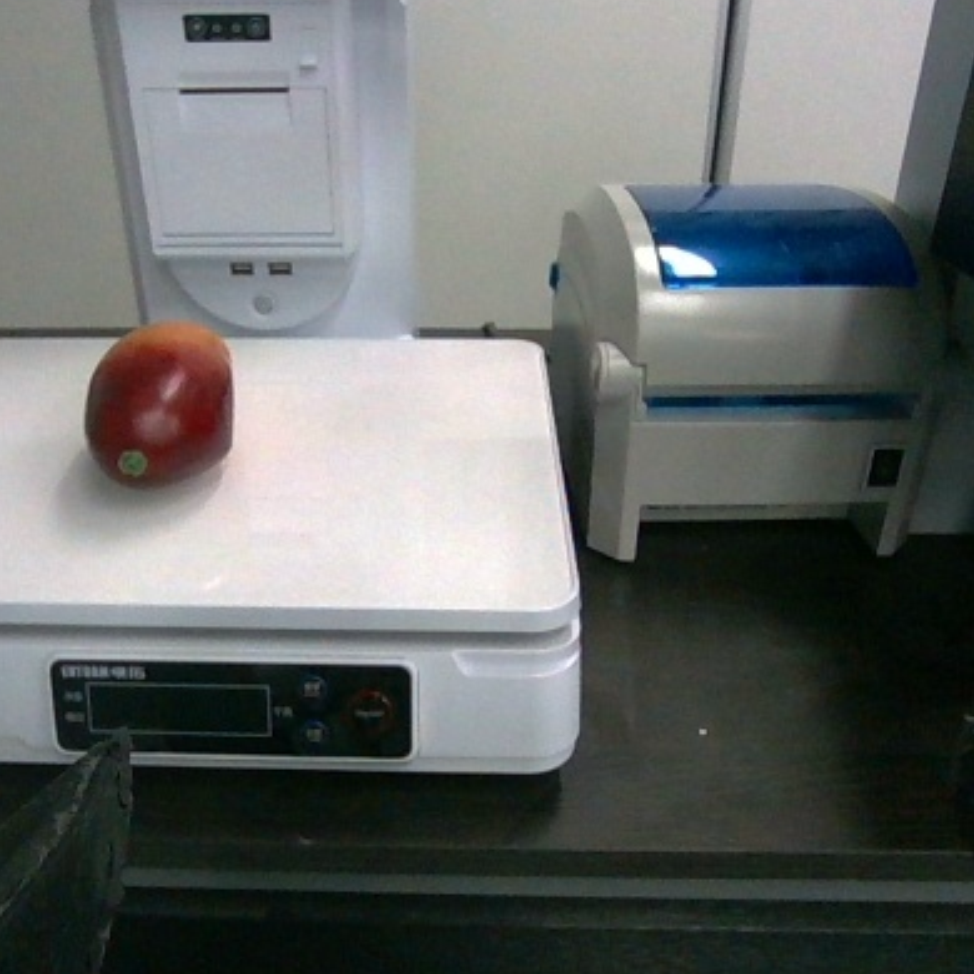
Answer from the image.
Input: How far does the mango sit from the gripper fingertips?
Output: About 0.332 m.
